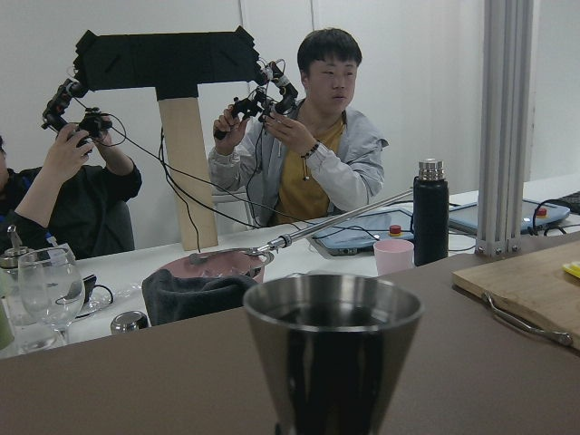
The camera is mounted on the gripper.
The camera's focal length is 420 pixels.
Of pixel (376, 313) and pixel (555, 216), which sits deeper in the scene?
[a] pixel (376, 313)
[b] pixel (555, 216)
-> [b] pixel (555, 216)
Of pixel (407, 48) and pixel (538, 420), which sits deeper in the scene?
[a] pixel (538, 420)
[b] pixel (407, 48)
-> [b] pixel (407, 48)
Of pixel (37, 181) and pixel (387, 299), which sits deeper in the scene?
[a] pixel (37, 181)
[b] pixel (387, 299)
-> [a] pixel (37, 181)
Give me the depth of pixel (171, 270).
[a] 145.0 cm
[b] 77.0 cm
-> [b] 77.0 cm
